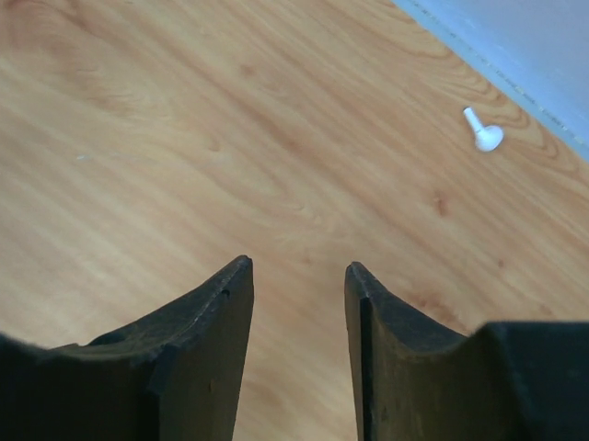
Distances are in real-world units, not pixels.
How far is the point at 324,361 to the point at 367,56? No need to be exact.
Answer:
about 197 millimetres
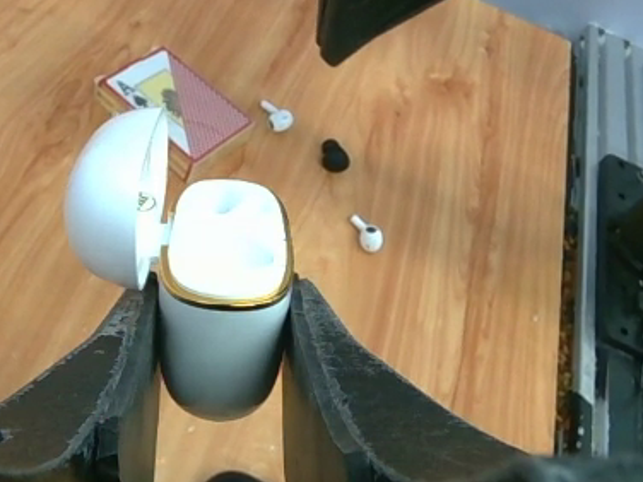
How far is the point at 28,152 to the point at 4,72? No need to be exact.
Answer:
about 73 millimetres
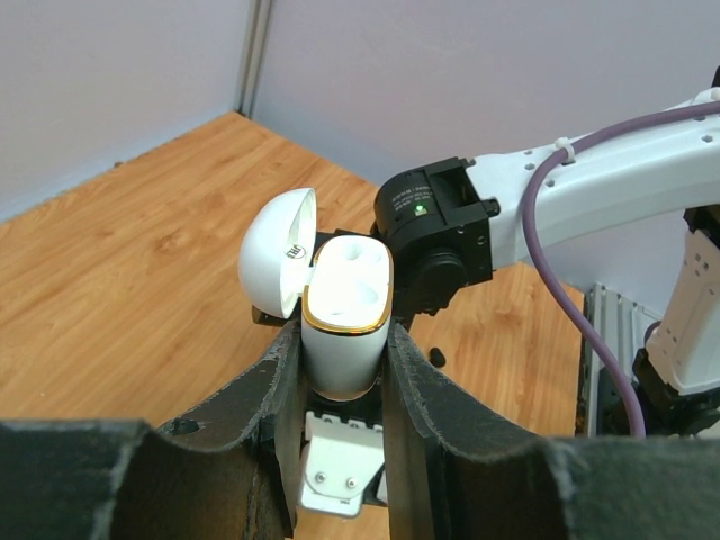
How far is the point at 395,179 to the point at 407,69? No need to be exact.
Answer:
about 534 millimetres
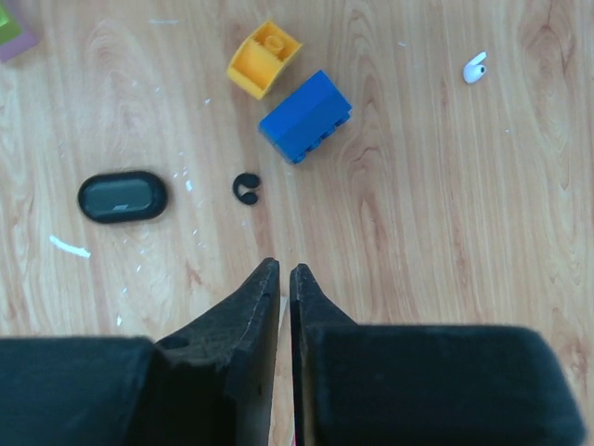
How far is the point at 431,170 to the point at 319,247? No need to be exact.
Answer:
about 122 millimetres
